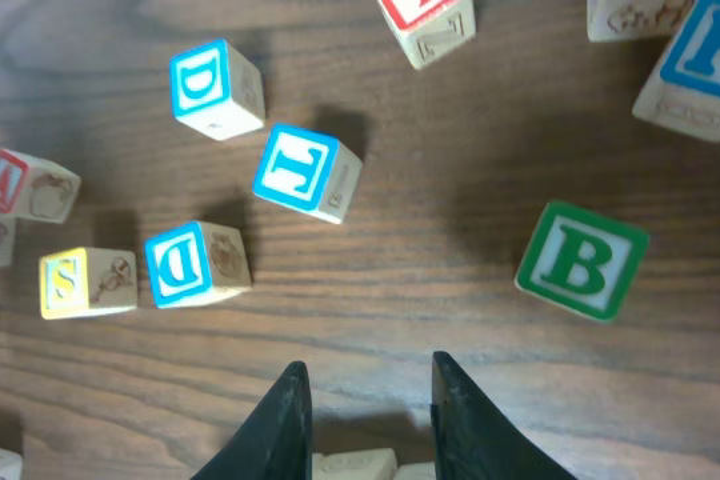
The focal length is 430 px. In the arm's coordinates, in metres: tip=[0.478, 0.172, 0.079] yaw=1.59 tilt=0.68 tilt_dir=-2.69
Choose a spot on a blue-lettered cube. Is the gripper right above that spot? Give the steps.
Blue-lettered cube: pixel (218, 84)
Where the gripper would land: (425, 361)
Offset right in the picture ≈ -0.080 m
Offset up in the picture ≈ 0.115 m
Picture right, in the arm's axes = (cos(yaw), sin(yaw)) = (cos(1.59), sin(1.59)) = (-0.019, 1.000)
Picture up, in the arm's axes = (-sin(yaw), cos(yaw)) = (-1.000, -0.019)
Move = offset right * picture right + offset up * picture up = -0.080 * (-0.019, 1.000) + 0.115 * (-1.000, -0.019) = (-0.113, -0.082) m
New position = tip + move = (0.478, 0.172) + (-0.113, -0.082) = (0.365, 0.090) m
Length of the move = sqrt((-0.113)^2 + (-0.082)^2) = 0.140 m
Lined up (within 0.02 m)? 0.140 >= 0.02, so no
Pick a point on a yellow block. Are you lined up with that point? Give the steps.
Yellow block: pixel (63, 267)
Where the gripper would land: (425, 361)
Offset right in the picture ≈ -0.165 m
Offset up in the picture ≈ 0.039 m
Picture right, in the arm's axes = (cos(yaw), sin(yaw)) = (cos(1.59), sin(1.59)) = (-0.019, 1.000)
Picture up, in the arm's axes = (-sin(yaw), cos(yaw)) = (-1.000, -0.019)
Move = offset right * picture right + offset up * picture up = -0.165 * (-0.019, 1.000) + 0.039 * (-1.000, -0.019) = (-0.036, -0.166) m
New position = tip + move = (0.478, 0.172) + (-0.036, -0.166) = (0.442, 0.006) m
Length of the move = sqrt((-0.036)^2 + (-0.166)^2) = 0.170 m
Lined up (within 0.02 m)? 0.170 >= 0.02, so no
